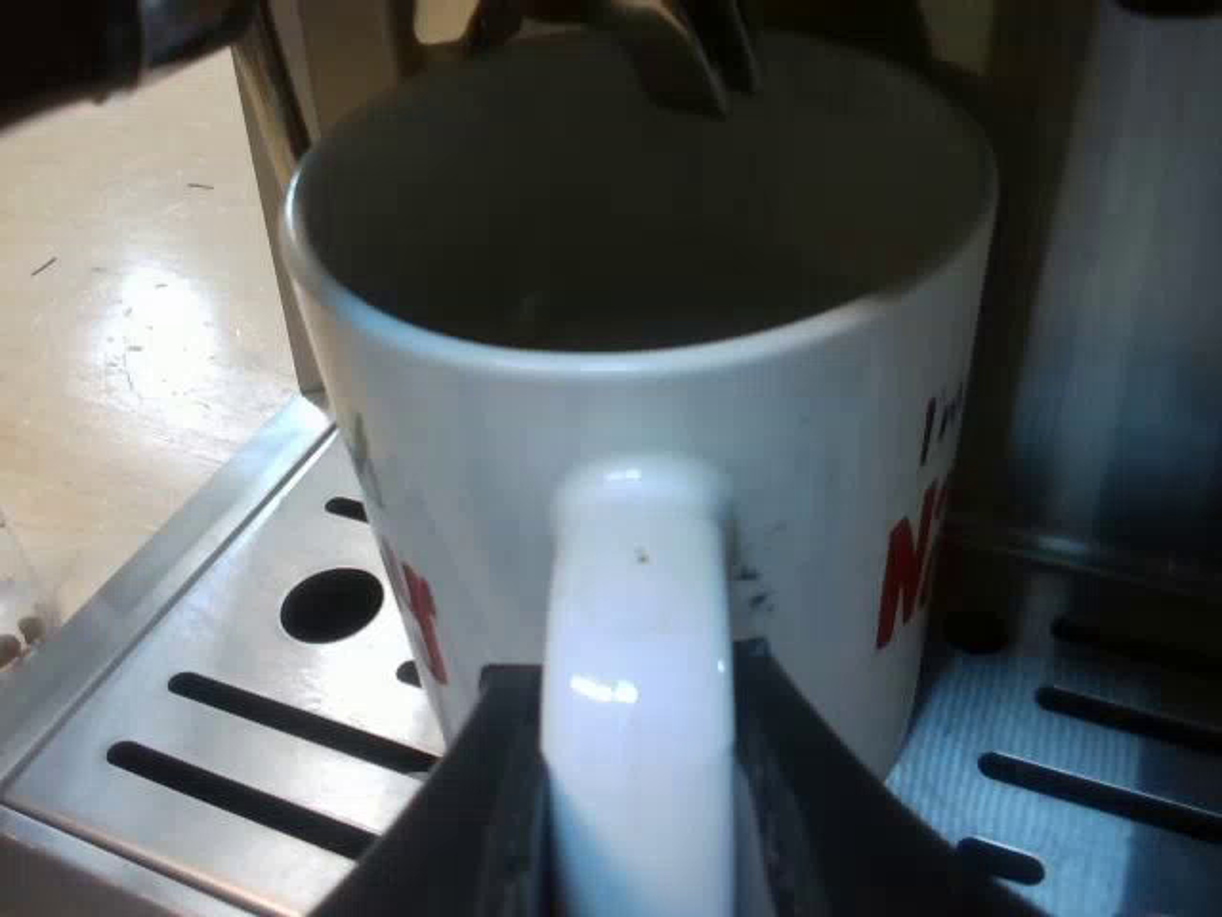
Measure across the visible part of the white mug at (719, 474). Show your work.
Real size: about 7.1 cm
Opposite edges: (357, 471), (945, 476)
Size in pixels = sqrt((945 - 357)^2 + (476 - 471)^2) = 588 px
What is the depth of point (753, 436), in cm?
11.8
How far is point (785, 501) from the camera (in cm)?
12.4
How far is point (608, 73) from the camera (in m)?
0.155
